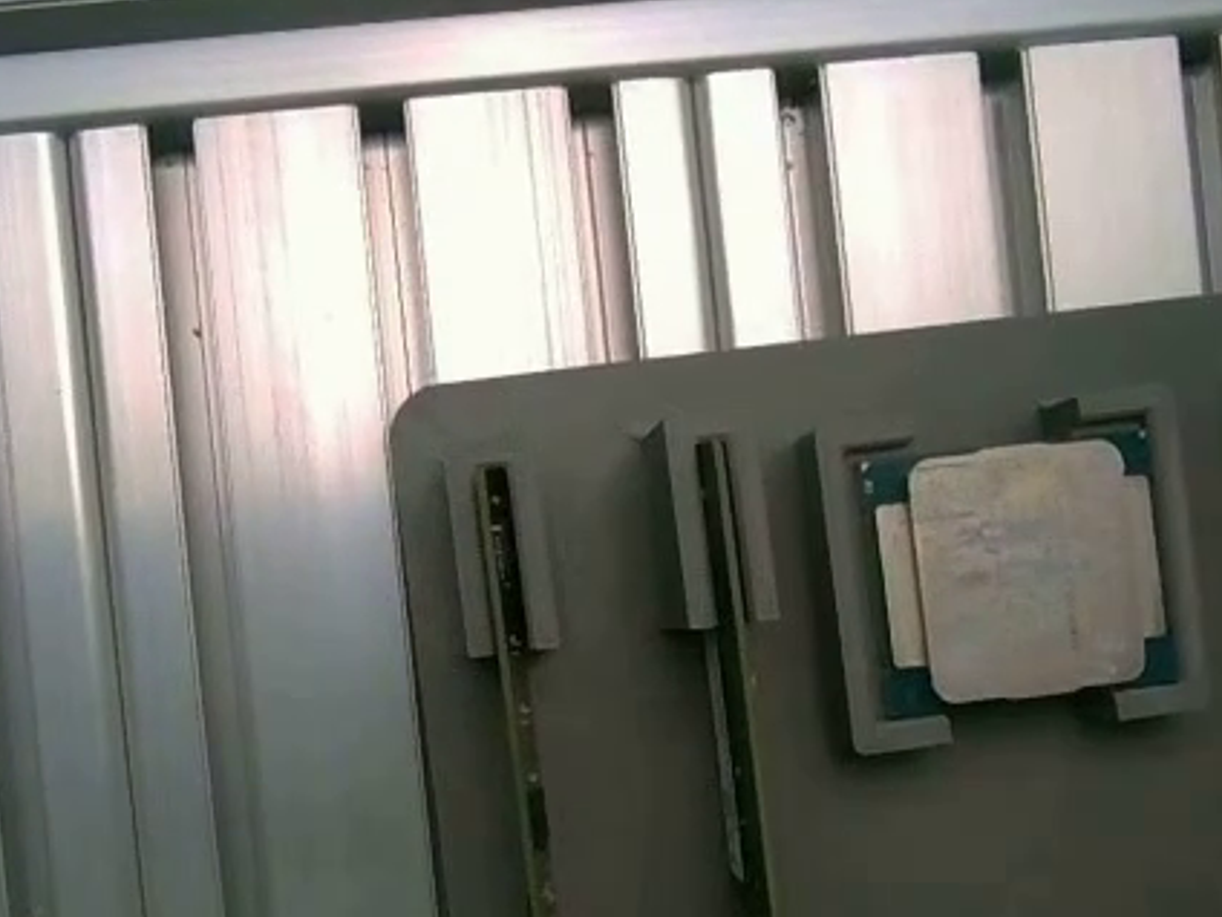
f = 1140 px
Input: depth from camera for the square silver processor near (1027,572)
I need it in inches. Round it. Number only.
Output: 8
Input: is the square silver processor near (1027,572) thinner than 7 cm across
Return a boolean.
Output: True
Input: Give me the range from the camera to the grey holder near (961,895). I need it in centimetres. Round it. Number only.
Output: 21
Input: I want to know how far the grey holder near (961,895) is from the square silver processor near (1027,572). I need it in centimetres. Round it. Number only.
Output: 6
